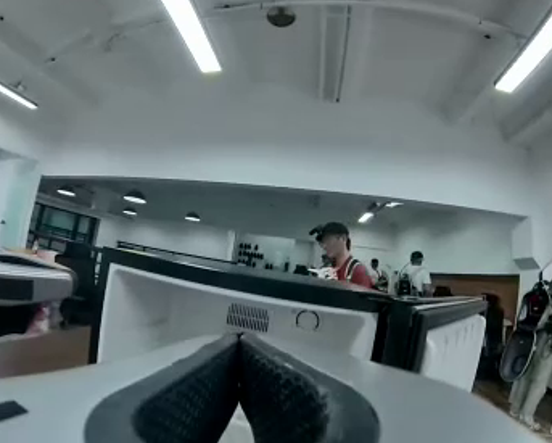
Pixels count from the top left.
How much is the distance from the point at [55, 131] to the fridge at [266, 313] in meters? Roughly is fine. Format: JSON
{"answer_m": 5.9}
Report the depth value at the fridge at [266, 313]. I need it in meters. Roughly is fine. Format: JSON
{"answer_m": 0.5}
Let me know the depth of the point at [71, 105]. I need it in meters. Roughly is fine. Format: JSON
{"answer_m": 3.4}
